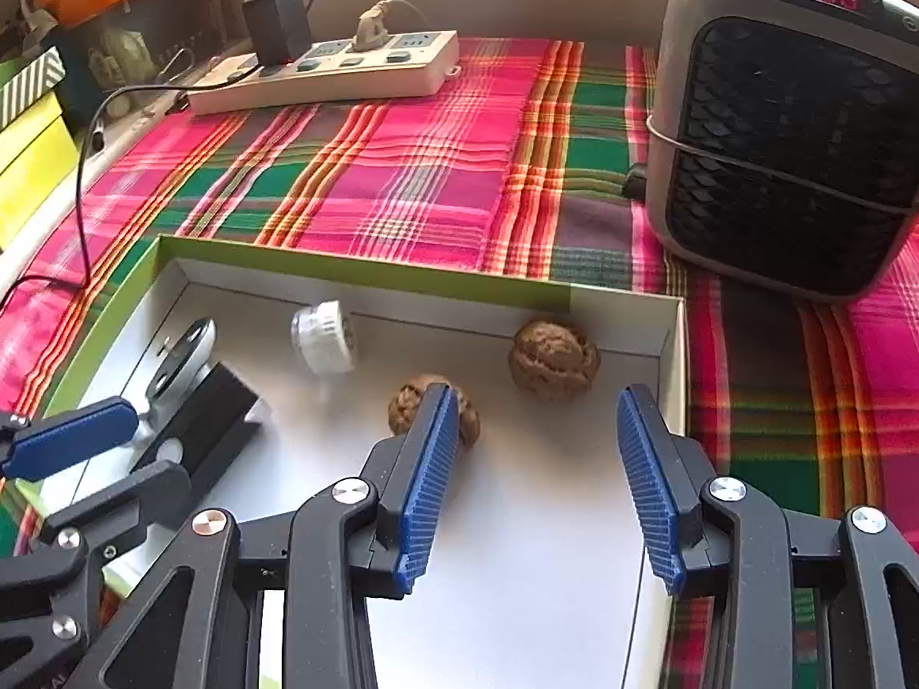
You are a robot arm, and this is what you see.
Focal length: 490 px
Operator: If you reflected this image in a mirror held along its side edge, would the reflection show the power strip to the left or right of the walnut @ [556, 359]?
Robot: right
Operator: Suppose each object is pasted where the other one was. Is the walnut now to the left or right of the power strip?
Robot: left
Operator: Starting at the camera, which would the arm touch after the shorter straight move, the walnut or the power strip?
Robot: the walnut
